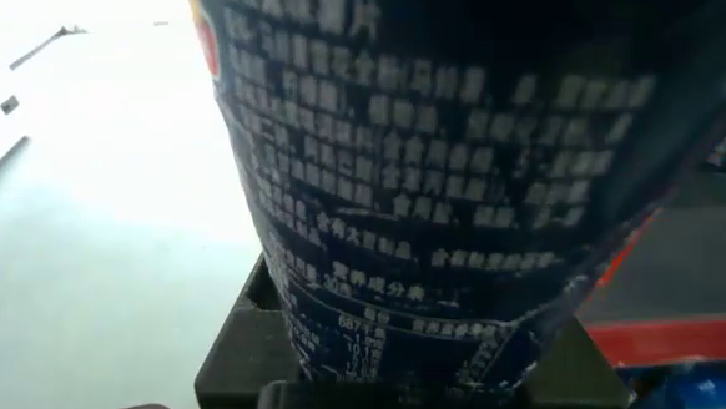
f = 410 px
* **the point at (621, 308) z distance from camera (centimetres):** 41.6
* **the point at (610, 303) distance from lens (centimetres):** 41.9
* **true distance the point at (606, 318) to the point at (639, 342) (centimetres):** 4.0
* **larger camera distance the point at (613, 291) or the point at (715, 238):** point at (715, 238)
